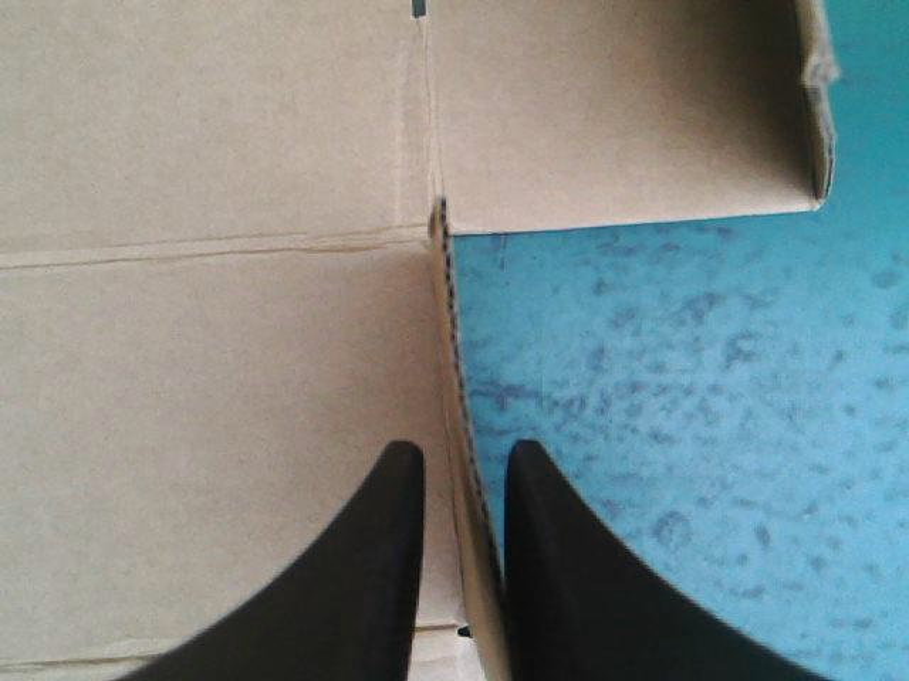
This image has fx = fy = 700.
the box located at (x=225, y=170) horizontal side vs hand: left
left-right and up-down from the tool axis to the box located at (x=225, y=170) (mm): left by 61, up by 42
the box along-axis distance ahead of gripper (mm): 80
